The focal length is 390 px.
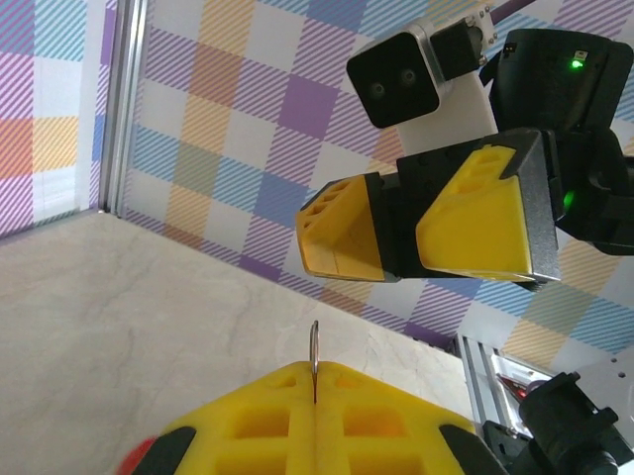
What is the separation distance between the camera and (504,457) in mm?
471

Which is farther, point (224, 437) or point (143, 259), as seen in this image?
point (143, 259)

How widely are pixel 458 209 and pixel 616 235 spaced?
18.2 centimetres

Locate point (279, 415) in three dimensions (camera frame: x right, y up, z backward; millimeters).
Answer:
(-6, -32, -71)

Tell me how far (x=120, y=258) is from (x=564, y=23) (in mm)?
744

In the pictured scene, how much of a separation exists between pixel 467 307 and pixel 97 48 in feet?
2.573

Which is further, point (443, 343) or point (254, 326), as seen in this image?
point (443, 343)

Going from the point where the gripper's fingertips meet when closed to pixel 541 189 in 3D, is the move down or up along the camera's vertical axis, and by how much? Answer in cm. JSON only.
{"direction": "up", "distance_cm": 5.3}

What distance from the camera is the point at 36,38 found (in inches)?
21.23

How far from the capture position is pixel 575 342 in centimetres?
68.6

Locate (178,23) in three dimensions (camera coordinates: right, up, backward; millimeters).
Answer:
(-230, 374, -669)

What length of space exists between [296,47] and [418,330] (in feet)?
1.813

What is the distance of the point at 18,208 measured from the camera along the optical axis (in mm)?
607

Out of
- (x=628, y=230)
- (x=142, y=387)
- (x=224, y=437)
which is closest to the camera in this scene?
(x=224, y=437)

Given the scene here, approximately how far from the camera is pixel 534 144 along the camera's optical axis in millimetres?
145

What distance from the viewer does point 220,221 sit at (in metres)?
0.773

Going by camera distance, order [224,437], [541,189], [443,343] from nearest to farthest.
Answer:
1. [224,437]
2. [541,189]
3. [443,343]

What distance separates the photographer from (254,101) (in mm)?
684

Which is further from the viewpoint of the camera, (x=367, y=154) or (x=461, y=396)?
(x=367, y=154)

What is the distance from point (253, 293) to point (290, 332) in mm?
104

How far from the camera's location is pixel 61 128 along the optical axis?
634mm

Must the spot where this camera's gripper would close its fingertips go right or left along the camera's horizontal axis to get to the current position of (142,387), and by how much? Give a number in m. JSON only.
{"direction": "left", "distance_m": 0.182}

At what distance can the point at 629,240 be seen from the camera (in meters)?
0.237

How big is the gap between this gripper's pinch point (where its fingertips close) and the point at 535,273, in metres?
0.084

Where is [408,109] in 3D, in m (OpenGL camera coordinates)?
(0.049, 0.066, -0.197)

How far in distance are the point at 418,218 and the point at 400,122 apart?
0.169 feet

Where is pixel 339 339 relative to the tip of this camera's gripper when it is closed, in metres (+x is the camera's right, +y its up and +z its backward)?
(0.042, -0.121, -0.507)
